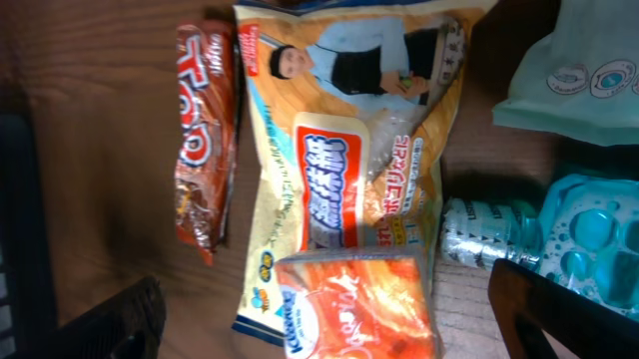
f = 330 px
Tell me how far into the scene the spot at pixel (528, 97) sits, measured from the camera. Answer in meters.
Around 0.137 meters.
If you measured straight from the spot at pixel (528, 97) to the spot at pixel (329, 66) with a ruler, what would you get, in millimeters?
Around 87 millimeters.
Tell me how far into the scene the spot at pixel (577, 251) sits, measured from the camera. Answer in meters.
Around 0.129 meters.
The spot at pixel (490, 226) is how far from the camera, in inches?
Around 5.7 inches.
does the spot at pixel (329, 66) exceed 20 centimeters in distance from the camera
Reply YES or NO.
NO.
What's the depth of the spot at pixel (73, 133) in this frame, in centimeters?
Around 33.6 centimeters.
